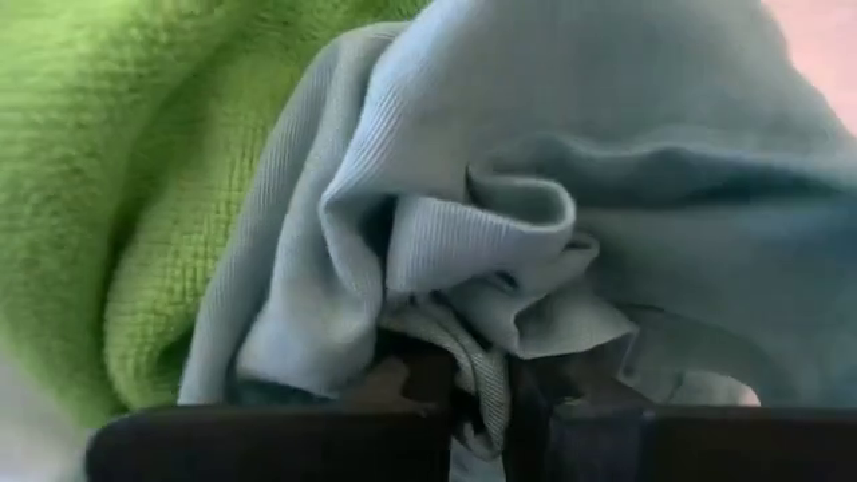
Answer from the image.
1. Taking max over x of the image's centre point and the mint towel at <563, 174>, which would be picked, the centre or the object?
The object
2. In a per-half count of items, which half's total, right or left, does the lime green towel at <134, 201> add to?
Left
